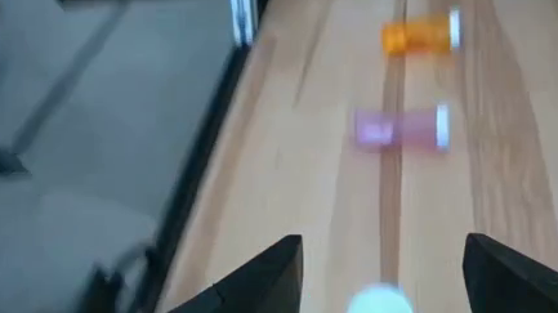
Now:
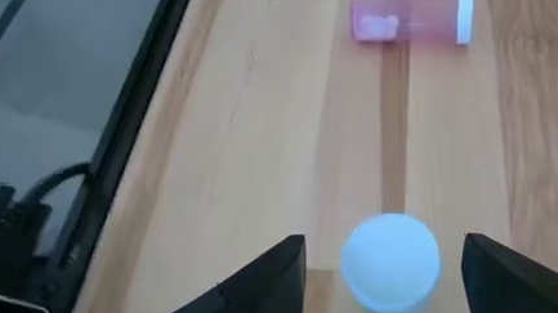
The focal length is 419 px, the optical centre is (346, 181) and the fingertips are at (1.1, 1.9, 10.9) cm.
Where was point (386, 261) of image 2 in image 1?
out of view
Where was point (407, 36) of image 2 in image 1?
[400, 142]
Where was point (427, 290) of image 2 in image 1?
out of view
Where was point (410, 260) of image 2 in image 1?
out of view
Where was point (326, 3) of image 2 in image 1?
[336, 114]
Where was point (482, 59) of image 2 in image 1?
[459, 159]
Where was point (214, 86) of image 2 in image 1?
[248, 180]
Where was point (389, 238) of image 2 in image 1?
[382, 305]
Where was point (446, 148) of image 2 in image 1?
[430, 231]
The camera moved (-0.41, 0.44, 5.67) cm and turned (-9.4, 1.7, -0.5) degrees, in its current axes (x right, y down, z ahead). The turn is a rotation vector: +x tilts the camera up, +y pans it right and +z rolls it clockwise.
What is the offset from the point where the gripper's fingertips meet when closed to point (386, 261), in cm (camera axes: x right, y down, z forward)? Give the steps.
Same point in image 1: out of view, so can't triangulate
Depth ≈ 11.6 cm
Right of the camera = (x - centre x) · depth / focal length = (386 - 346) · 11.6 / 419 = 1.1 cm
Down from the camera = (y - centre y) · depth / focal length = (261 - 181) · 11.6 / 419 = 2.2 cm
From the fingertips = (right, down, depth) - fingertips = (1.1, 2.2, 11.6) - (1.1, 1.9, 10.9) = (0.0, 0.3, 0.7) cm
Between the fingers? maybe
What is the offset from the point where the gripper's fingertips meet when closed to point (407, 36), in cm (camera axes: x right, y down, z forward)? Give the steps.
Same point in image 1: (400, 142)
Lens distortion: small
With the camera's turn undone = (400, 142) rotated by (9.4, -1.7, 0.5) degrees = (389, 72)
Disparity in y = 72 - 36 = 36 px
Pixels from centre = 72 - 181 = -109 px
Depth = (focal length · move down - pixels from centre · move ahead) / disparity = (419 · 0.44 - (-109) · 5.67) / 36 = (184.36 - (-618.03)) / 36 = 802.39 / 36 = 22.3 cm
Right of the camera = (x - centre x) · depth / focal length = (407 - 346) · 22.3 / 419 = 3.2 cm
Down from the camera = (y - centre y) · depth / focal length = (36 - 181) · 22.3 / 419 = -7.7 cm
From the fingertips = (right, down, depth) - fingertips = (3.2, -7.7, 22.3) - (1.1, 1.9, 10.9) = (2.1, -9.6, 11.4) cm
Between the fingers? no
